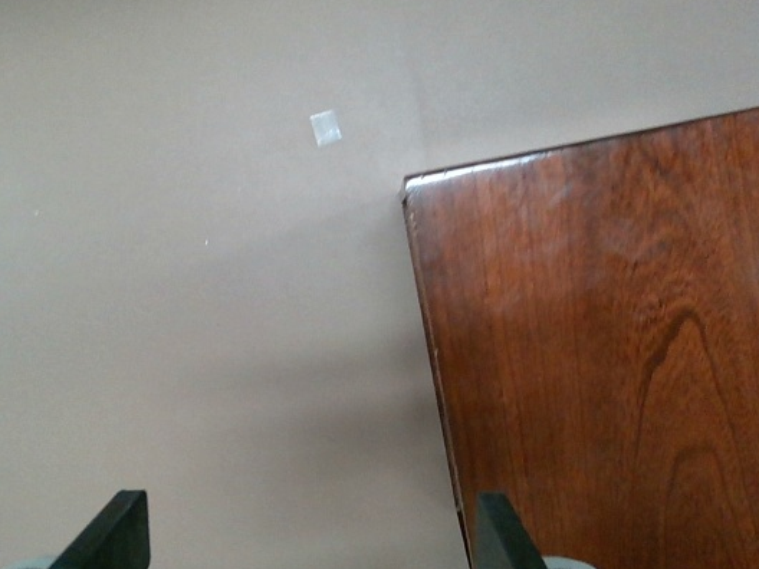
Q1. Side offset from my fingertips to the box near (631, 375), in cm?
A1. right: 18.9

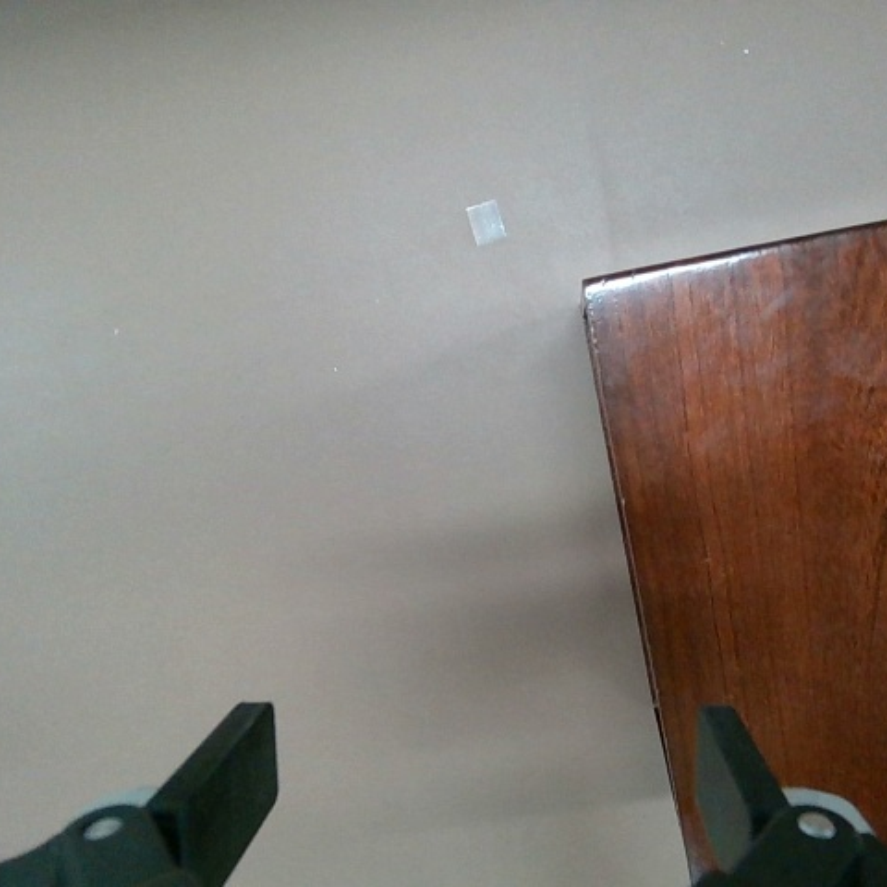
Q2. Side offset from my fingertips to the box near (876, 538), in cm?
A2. right: 18.4

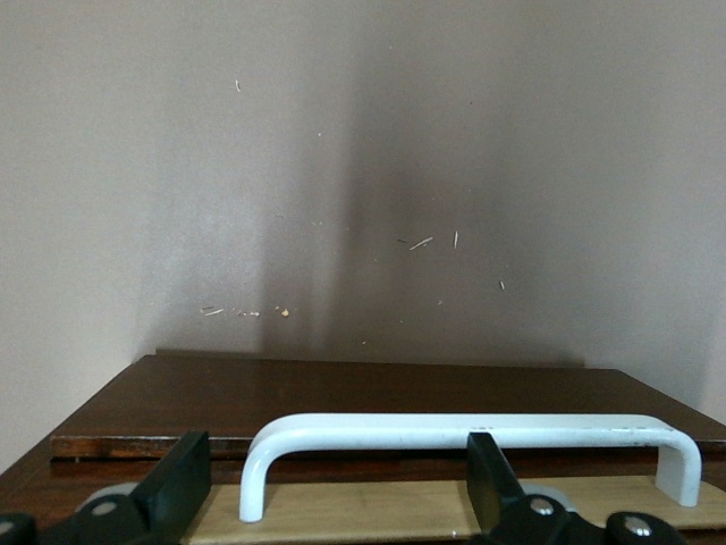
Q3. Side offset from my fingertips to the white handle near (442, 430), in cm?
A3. right: 3.6

